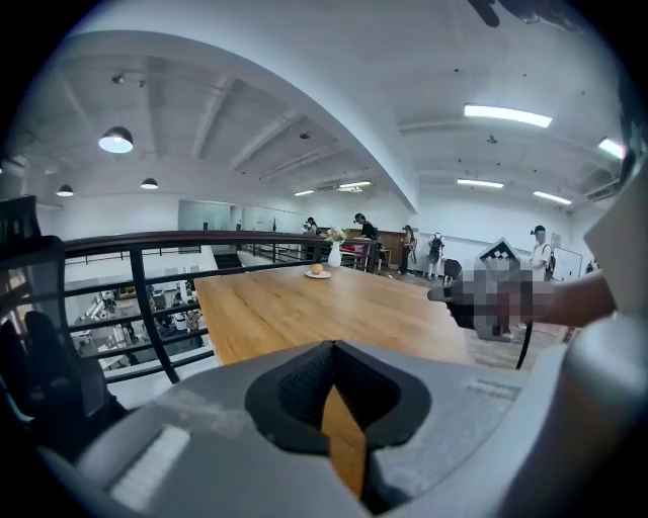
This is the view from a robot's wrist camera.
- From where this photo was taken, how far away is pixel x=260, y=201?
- 5.98 m
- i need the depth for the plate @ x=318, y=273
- 0.91 m
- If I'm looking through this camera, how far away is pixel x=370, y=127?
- 1.64 m
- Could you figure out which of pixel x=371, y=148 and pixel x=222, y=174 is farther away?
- pixel x=222, y=174
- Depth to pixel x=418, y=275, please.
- 4.58 m
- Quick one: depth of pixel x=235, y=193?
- 5.30 m
